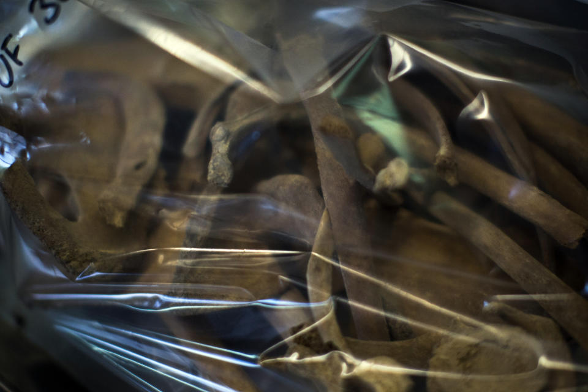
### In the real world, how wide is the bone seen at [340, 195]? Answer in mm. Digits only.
22

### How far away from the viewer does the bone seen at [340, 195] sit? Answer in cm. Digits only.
39.8

